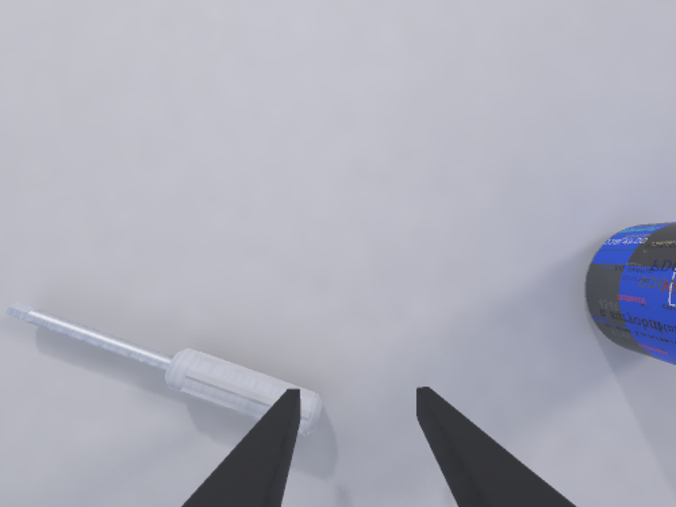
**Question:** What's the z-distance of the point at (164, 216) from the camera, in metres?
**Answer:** 0.166 metres

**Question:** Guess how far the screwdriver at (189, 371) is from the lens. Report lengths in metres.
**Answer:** 0.147 metres

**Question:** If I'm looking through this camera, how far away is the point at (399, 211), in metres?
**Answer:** 0.168 metres

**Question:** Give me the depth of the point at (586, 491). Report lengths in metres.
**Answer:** 0.172 metres

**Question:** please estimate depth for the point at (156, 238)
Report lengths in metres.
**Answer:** 0.166 metres

